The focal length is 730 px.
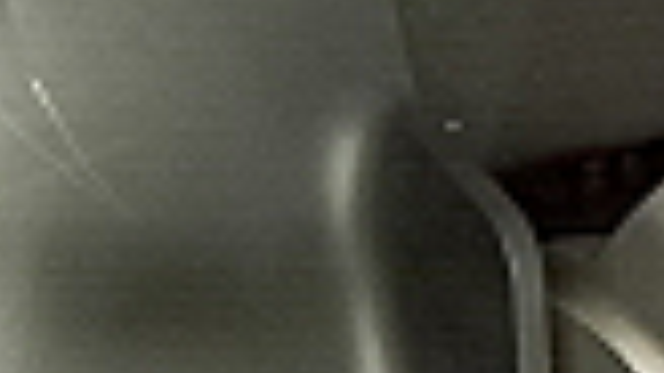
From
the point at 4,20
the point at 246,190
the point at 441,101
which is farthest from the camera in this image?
the point at 441,101

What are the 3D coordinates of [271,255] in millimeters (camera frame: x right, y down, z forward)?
(-19, 21, 226)

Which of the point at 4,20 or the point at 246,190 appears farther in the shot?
the point at 246,190

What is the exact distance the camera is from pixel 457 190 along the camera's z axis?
0.22 metres

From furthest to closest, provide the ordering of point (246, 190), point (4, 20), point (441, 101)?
point (441, 101) > point (246, 190) > point (4, 20)

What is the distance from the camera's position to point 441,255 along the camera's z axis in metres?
0.22

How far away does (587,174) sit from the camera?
1.030 ft

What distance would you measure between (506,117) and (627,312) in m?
0.11

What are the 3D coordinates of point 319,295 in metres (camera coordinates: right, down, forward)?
(-0.004, 0.035, 0.231)

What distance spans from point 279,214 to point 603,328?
96mm

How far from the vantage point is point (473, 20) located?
0.969 feet

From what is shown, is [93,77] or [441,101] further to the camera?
[441,101]

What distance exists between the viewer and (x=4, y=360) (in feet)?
0.63

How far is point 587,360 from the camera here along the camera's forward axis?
0.21 metres

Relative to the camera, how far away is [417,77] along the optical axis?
282 millimetres

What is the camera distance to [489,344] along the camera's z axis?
0.713 ft

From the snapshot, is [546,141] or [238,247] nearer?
[238,247]

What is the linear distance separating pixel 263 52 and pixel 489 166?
109 millimetres

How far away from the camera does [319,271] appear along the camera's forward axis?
231 millimetres

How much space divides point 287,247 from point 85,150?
69mm

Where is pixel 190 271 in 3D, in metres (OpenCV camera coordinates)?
(-0.043, 0.026, 0.215)

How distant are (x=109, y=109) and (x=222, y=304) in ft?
0.22

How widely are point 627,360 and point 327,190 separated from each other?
96mm
